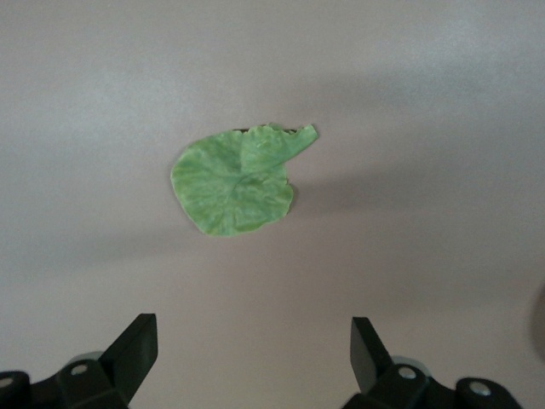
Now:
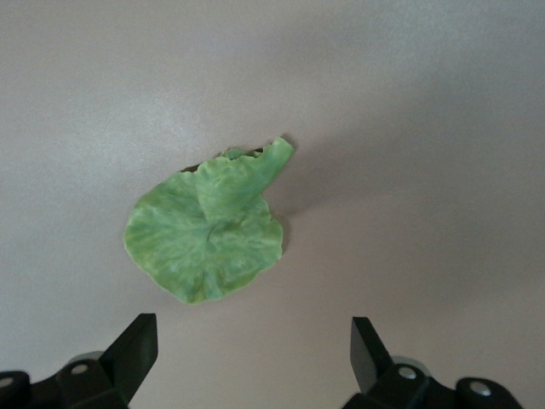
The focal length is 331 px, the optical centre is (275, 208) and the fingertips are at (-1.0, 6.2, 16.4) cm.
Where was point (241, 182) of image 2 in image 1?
[275, 149]
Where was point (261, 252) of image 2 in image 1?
[270, 208]
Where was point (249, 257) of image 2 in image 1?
[260, 210]
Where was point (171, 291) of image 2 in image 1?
[195, 221]
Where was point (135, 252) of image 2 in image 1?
[176, 183]
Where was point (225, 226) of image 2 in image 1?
[250, 181]
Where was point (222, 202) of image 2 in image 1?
[258, 159]
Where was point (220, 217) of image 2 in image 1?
[252, 171]
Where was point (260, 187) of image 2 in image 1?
[287, 157]
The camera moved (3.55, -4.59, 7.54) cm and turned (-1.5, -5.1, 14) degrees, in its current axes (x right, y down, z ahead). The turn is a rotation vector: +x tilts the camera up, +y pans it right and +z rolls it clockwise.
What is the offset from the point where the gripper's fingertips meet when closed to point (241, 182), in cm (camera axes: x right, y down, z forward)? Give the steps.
In image 1: (275, 149)
Lens distortion: small
Without the rotation = (275, 149) rotated by (1.5, 5.1, -14) degrees = (289, 138)
Shift in x = 289 - 241 = 48 px
Pixels from centre = 289 - 275 = 14 px
Depth = (focal length × move right - pixels from centre × move ahead) / shift = (331 × 3.55 - 14 × 7.54) / 48 = (1175.05 - 105.56) / 48 = 1069.49 / 48 = 22.3 cm
Right of the camera = (x - centre x) × depth / focal length = (241 - 275) × 22.3 / 331 = -2.3 cm
Down from the camera = (y - centre y) × depth / focal length = (182 - 208) × 22.3 / 331 = -1.8 cm
Offset = (right, down, depth) - fingertips = (-2.3, -1.8, 22.3) - (-1.0, 6.2, 16.4) = (-1.3, -8.0, 5.9) cm
Would the fingertips close on that exact spot? no
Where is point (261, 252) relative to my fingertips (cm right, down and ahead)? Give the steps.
In image 1: (270, 208)
Lens distortion: small
Without the rotation = (270, 208) rotated by (1.5, 5.1, -14) degrees = (298, 197)
Shift in y = 197 - 252 = -55 px
Pixels from centre = 197 - 208 = -11 px
Depth = (focal length × move down - pixels from centre × move ahead) / shift = (331 × (-4.59) - (-11) × 7.54) / (-55) = (-1519.29 - (-82.94)) / (-55) = -1436.35 / (-55) = 26.1 cm
Right of the camera = (x - centre x) × depth / focal length = (261 - 275) × 26.1 / 331 = -1.1 cm
Down from the camera = (y - centre y) × depth / focal length = (252 - 208) × 26.1 / 331 = 3.5 cm
Offset = (right, down, depth) - fingertips = (-1.1, 3.5, 26.1) - (-1.0, 6.2, 16.4) = (-0.1, -2.7, 9.7) cm
Would the fingertips close on that exact spot? no
